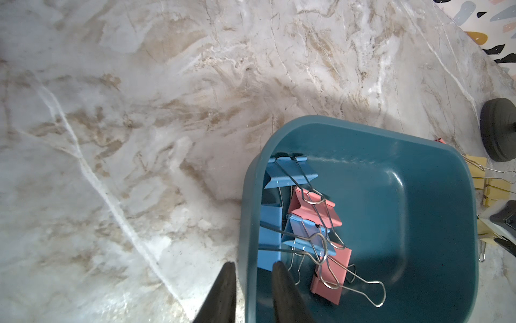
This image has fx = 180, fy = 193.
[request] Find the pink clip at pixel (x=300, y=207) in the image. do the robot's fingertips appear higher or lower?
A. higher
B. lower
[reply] B
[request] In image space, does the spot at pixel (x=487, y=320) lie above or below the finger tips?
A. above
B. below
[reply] B
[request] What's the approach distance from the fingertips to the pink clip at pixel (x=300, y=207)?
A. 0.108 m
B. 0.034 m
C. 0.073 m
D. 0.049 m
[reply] C
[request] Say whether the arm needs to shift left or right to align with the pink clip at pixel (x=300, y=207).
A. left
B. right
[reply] B
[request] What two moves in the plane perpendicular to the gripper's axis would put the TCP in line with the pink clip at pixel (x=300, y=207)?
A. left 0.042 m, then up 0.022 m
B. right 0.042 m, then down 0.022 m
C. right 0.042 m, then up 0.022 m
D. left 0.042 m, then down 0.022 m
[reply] B
